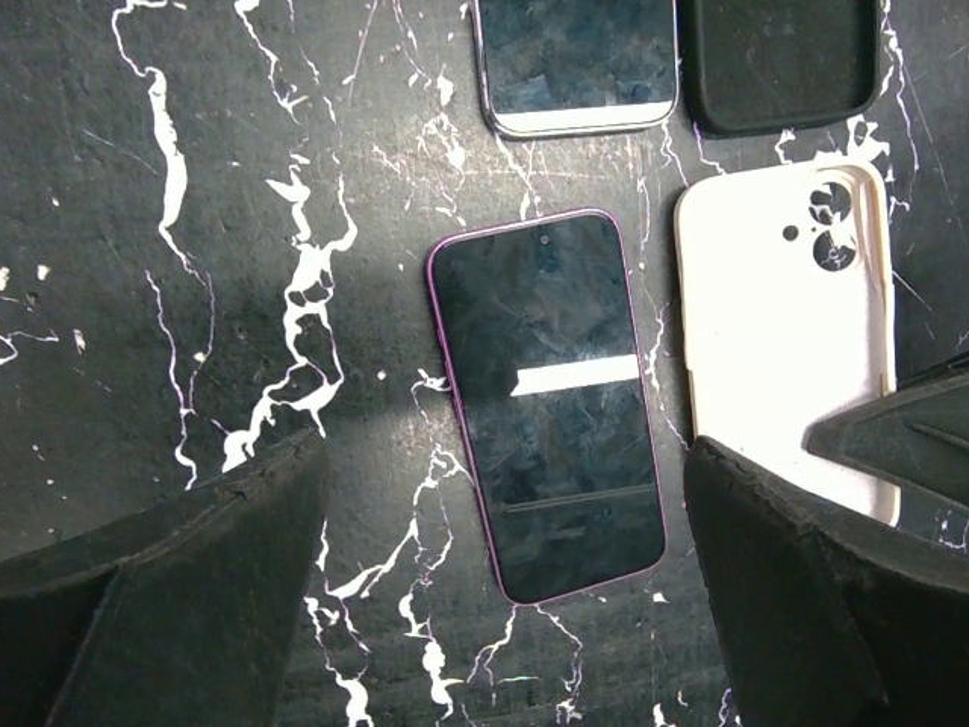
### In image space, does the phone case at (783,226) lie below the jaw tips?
no

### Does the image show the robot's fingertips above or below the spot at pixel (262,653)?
above

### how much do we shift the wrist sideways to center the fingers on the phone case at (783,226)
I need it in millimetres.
109 mm to the right

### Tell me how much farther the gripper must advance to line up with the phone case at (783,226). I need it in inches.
approximately 5.0 in

